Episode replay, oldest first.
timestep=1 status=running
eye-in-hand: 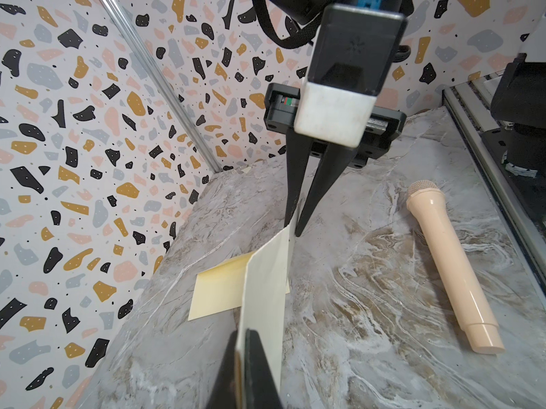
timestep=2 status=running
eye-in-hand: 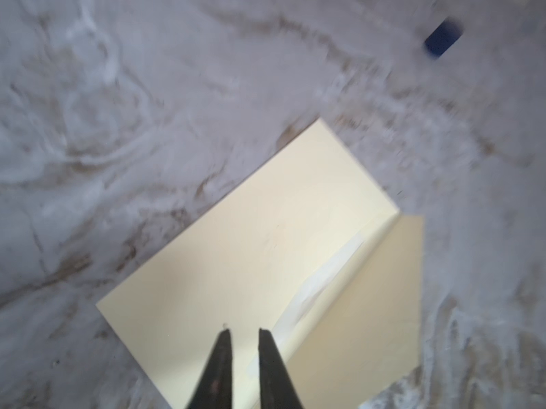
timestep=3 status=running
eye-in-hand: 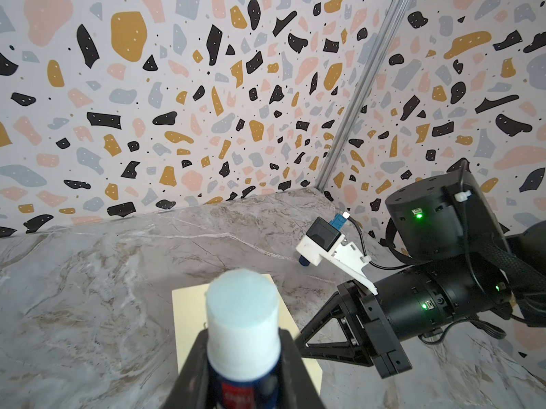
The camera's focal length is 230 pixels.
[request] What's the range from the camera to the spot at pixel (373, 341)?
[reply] about 214 millimetres
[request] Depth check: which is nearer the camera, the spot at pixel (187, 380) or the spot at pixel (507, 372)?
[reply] the spot at pixel (187, 380)
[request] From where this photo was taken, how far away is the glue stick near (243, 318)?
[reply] about 63 millimetres
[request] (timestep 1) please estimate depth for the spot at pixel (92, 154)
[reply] about 529 millimetres
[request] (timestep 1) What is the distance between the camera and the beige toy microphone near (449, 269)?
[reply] about 304 millimetres
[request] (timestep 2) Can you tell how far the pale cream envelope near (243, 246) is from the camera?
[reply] about 165 millimetres
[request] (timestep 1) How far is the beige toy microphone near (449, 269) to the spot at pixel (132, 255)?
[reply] about 663 millimetres
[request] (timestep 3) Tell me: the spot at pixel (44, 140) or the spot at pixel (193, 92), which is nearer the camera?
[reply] the spot at pixel (44, 140)
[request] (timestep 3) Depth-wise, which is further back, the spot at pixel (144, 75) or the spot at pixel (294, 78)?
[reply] the spot at pixel (294, 78)
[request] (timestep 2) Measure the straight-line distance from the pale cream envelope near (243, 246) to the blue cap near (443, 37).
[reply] about 319 millimetres
